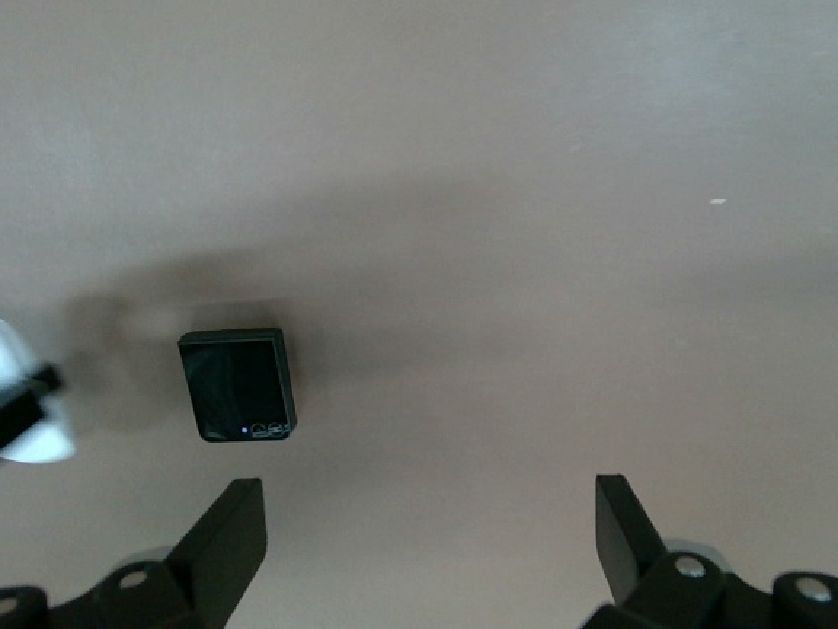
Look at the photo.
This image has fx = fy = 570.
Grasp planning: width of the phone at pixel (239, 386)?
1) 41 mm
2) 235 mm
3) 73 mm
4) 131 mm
3
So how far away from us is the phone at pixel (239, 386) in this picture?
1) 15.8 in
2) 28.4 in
1
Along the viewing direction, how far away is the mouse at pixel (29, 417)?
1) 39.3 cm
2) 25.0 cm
1
